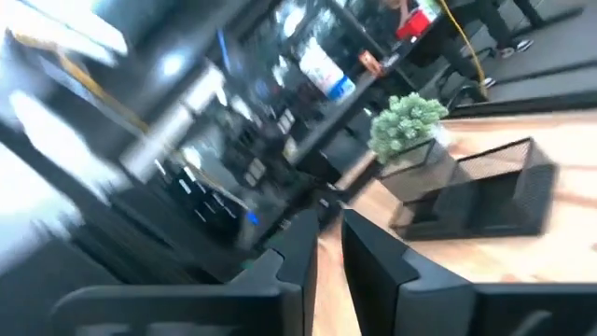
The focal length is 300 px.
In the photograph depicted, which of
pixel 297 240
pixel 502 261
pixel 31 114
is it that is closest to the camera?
pixel 297 240

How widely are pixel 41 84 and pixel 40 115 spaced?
0.33m

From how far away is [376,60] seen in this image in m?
2.48

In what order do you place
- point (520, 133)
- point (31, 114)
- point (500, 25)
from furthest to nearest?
1. point (31, 114)
2. point (500, 25)
3. point (520, 133)

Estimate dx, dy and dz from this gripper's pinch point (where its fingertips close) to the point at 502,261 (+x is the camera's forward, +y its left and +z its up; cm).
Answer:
(21.5, -20.3, -8.3)

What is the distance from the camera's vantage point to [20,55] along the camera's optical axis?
2.81m

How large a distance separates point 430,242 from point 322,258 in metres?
0.29

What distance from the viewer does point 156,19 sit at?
3.34 meters

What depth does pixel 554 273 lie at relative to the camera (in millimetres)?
275

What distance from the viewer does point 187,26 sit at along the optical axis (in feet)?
11.18

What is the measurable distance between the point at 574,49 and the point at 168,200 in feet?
13.03

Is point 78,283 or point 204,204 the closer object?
point 78,283

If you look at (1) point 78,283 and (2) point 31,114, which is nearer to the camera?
(1) point 78,283

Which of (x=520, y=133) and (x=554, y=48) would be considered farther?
(x=554, y=48)

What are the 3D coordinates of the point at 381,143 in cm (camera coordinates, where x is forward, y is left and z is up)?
(58.4, -14.9, 4.8)

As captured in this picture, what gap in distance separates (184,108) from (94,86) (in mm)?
946

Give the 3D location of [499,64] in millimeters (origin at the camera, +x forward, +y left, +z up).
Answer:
(2721, -1769, 937)

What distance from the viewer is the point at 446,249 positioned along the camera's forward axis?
1.311ft

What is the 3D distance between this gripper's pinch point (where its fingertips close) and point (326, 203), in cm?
68.1

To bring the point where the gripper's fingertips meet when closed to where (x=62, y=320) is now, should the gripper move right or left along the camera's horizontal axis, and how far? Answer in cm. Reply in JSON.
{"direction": "left", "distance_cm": 3.9}

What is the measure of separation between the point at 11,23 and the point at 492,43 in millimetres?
4095

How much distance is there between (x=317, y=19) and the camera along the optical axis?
12.107 feet

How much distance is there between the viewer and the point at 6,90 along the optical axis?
2839mm

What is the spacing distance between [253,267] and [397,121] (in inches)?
21.08

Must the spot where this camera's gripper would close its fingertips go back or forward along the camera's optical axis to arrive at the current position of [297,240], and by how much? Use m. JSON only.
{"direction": "back", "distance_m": 0.030}

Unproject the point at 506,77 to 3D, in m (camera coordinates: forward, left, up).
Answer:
(2.455, -1.657, 0.746)

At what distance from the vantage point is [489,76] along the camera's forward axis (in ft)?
8.95
